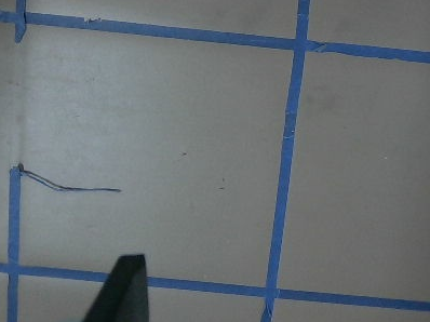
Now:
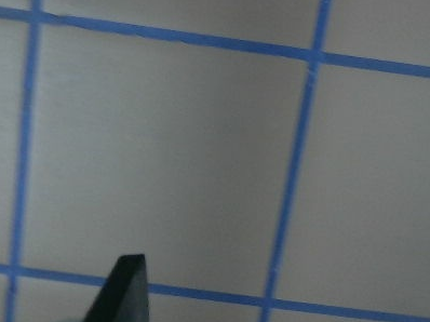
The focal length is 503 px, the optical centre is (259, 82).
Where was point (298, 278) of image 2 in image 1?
out of view
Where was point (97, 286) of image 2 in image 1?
[346, 305]
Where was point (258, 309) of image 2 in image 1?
out of view
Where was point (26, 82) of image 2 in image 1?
[287, 108]
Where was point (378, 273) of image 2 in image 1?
out of view
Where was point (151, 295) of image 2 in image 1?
[398, 312]
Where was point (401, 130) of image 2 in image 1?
out of view
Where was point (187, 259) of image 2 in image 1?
out of view
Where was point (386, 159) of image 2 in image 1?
out of view
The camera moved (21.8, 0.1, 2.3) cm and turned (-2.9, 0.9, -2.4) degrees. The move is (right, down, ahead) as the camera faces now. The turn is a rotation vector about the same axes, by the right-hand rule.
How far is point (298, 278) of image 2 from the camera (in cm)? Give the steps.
Same point in image 1: out of view, so can't triangulate
Estimated depth ≈ 46.8 cm
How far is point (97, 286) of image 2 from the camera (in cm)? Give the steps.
Same point in image 1: (346, 305)
Lens distortion: small
Without the rotation = (346, 305) rotated by (2.9, -0.9, 2.4) degrees = (328, 278)
Disparity in x = 328 - 97 = 231 px
Pixels from centre = 328 - 259 = 69 px
Depth = (focal length · move right - pixels from centre · move ahead) / disparity = (503 · 21.8 - 69 · 2.3) / 231 = (10965.4 - 158.7) / 231 = 10806.7 / 231 = 46.8 cm
